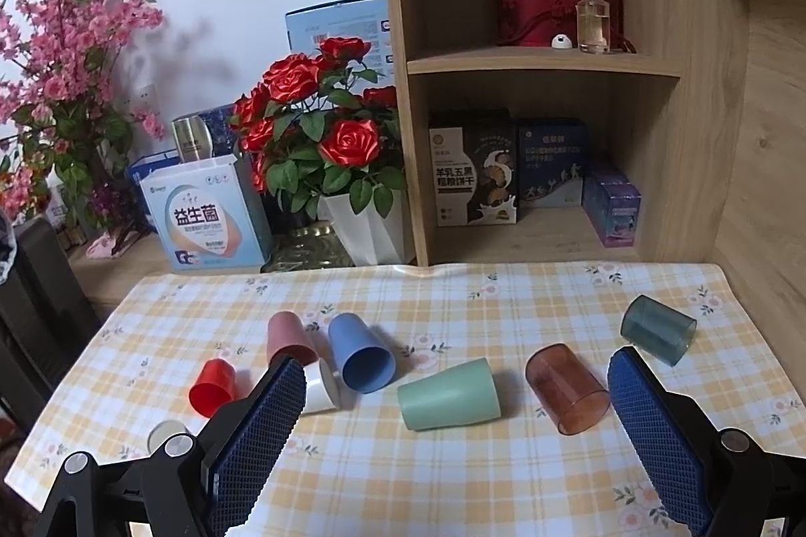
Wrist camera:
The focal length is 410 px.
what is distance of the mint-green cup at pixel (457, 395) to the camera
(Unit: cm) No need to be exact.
roughly 42 cm
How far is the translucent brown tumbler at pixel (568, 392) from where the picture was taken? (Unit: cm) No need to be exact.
roughly 40 cm
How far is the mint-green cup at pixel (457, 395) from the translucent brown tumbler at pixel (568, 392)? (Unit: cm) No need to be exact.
roughly 12 cm
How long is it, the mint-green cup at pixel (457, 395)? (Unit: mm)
roughly 104 mm
